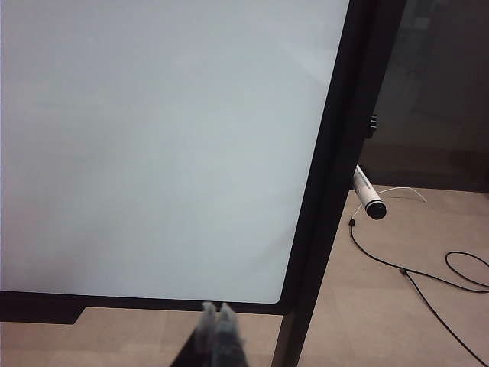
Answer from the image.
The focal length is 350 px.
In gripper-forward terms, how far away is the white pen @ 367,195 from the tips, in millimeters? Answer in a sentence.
Ignoring sideways offset, the white pen @ 367,195 is ahead of the fingertips along the approach axis by 188 mm.
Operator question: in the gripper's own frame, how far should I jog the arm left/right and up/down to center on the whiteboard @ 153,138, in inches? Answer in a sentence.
In the gripper's frame, pointing the fingers straight at the whiteboard @ 153,138 calls for a shift of 3.1 in to the left and 1.7 in down.
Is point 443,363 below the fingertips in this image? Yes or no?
Yes.
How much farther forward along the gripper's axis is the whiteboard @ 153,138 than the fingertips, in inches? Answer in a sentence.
Projected onto the approach axis, the distance from the fingertips to the whiteboard @ 153,138 comes to 8.4 in.
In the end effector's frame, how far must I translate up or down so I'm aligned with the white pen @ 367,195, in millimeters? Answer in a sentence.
The TCP, moving up or down in the gripper's own frame to center on the white pen @ 367,195, needs to go 83 mm down.
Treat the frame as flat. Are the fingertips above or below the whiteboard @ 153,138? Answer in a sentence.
The fingertips appear below the whiteboard @ 153,138 in the frame.
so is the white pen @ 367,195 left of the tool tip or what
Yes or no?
No.
